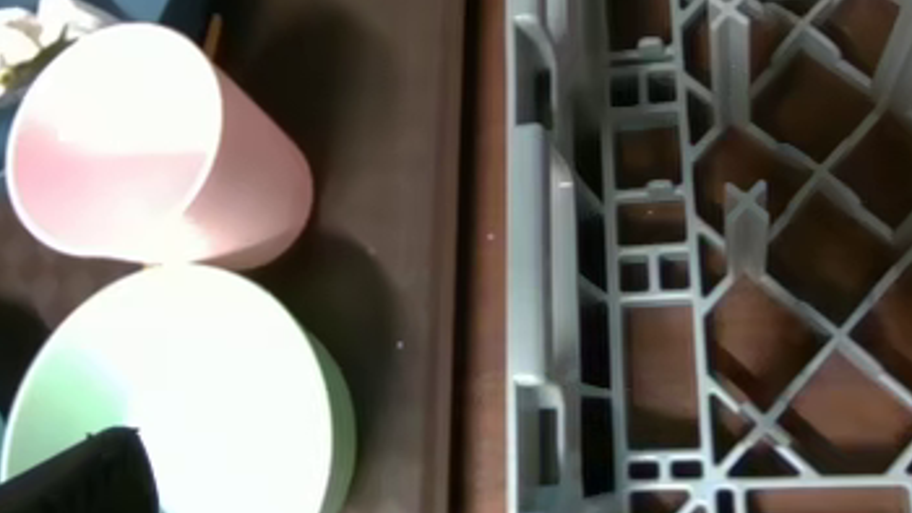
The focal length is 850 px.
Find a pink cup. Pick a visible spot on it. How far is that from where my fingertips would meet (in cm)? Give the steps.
Where the fingertips would meet: at (550, 498), depth ~ 9.5 cm
Pink cup: at (157, 175), depth ~ 29.8 cm
Ahead = object depth - fingertip depth = 29.8 - 9.5 = 20.3 cm
Right of the fingertips ~ -13.9 cm
Down from the fingertips ~ -3.9 cm
Distance = sqrt(ahead**2 + right**2 + down**2) = sqrt(20.3**2 + (-13.9)**2 + (-3.9)**2) = 24.9 cm
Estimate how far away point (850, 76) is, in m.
0.292
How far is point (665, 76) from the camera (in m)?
0.306
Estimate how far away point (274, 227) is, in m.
0.307
